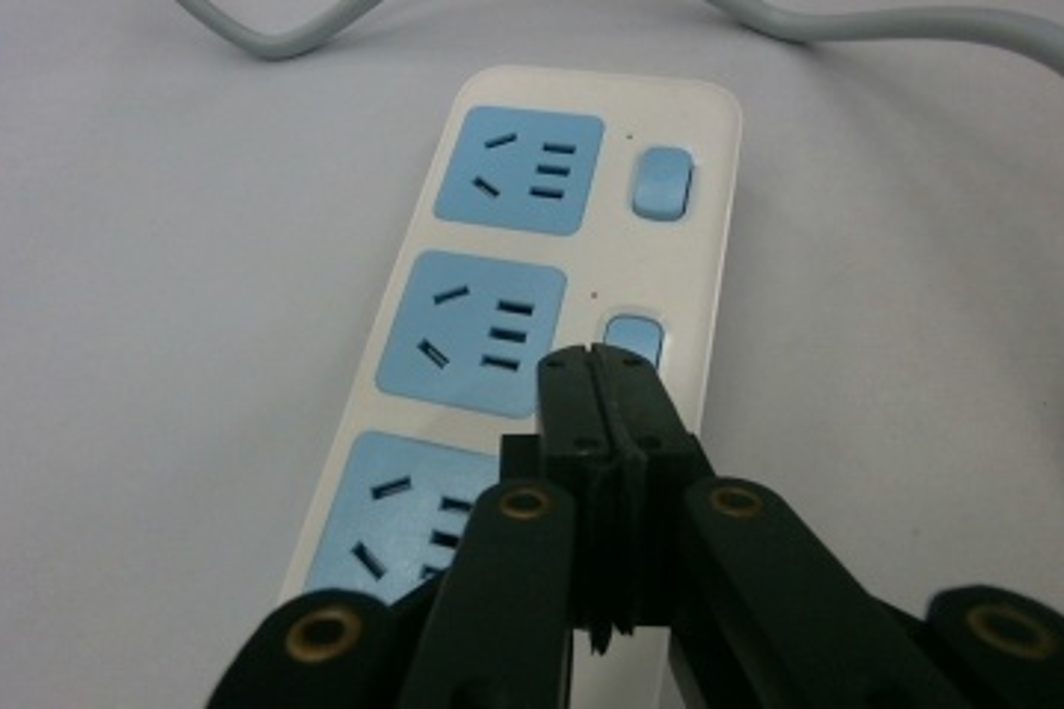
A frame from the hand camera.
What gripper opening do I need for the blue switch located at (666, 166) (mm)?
12mm

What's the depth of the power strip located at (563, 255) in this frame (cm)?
14cm

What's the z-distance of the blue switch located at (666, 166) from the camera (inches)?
6in

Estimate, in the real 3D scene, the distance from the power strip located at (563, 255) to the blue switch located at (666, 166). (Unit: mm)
32mm

